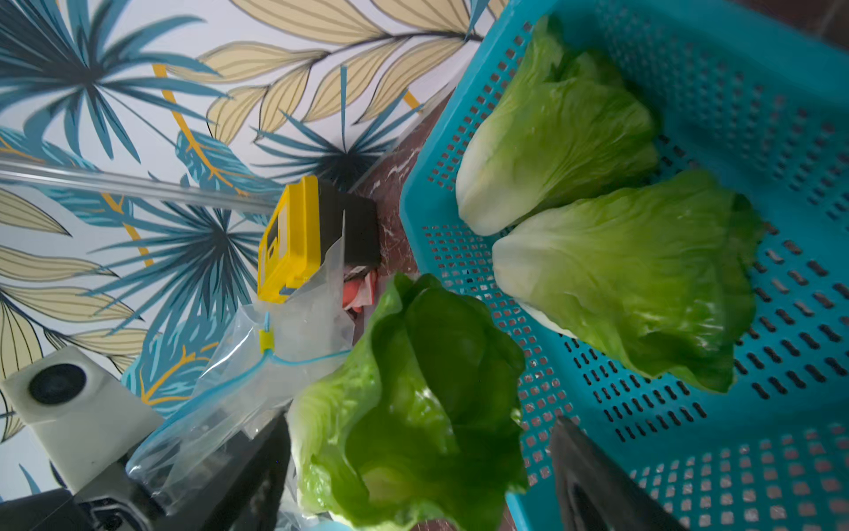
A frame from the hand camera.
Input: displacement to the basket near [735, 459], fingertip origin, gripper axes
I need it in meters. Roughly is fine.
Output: 0.20 metres to the right, 0.10 metres down, 0.05 metres forward
